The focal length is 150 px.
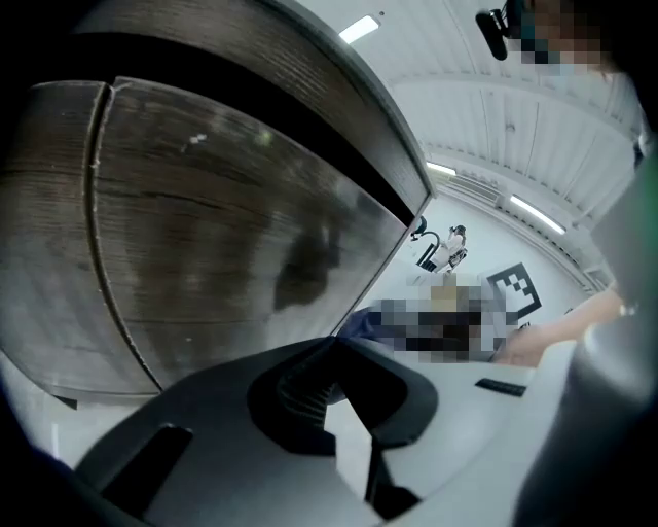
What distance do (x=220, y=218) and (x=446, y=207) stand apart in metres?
4.956

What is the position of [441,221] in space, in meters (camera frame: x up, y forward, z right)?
(1.138, 3.652, 2.996)

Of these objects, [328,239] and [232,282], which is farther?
[328,239]

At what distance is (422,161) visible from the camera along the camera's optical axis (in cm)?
17.3

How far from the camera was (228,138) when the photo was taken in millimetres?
73

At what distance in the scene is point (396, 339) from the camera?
6.50 inches

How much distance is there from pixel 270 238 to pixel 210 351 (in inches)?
7.42

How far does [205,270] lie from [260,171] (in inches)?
3.76

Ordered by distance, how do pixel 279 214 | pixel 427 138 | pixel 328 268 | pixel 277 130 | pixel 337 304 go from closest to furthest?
pixel 277 130 < pixel 279 214 < pixel 328 268 < pixel 337 304 < pixel 427 138

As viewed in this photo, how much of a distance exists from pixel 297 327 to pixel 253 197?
0.219 meters

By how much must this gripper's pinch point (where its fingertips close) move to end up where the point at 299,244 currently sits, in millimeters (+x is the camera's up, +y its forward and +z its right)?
(73, 48, -41)

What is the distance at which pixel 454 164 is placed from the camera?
2.554 m

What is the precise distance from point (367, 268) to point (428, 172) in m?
0.183

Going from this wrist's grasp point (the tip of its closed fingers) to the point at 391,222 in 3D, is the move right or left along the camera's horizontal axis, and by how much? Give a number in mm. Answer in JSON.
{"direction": "right", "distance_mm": 84}

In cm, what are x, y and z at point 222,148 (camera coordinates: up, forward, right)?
(7.5, 7.5, -7.0)

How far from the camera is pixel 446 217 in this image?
355.2 centimetres

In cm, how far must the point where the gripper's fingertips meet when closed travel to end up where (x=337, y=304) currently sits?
17.4

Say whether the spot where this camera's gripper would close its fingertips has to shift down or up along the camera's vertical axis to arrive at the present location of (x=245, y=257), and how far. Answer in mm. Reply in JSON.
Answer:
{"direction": "up", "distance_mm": 59}

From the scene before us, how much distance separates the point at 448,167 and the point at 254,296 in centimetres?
451.7

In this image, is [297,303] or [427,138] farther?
[427,138]

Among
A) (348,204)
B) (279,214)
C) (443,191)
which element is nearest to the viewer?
(279,214)

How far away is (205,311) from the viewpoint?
0.136 m

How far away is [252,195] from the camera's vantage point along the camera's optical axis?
0.345ft

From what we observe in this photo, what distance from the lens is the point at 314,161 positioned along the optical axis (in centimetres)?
11.5

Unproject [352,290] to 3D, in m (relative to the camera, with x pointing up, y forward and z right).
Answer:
(-0.050, 0.283, 0.038)

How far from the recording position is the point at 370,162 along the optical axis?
0.455ft
